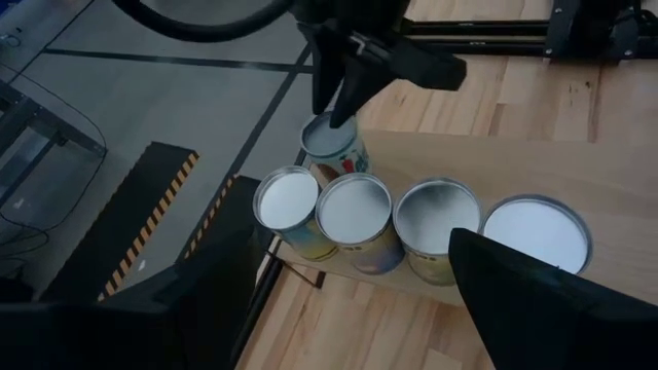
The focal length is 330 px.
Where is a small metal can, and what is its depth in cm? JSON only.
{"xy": [334, 147], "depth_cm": 35.3}
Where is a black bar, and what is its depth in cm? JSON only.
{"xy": [463, 27], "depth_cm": 67.6}
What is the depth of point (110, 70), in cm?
307.0
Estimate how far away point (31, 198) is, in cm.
240.0
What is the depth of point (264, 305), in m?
0.53
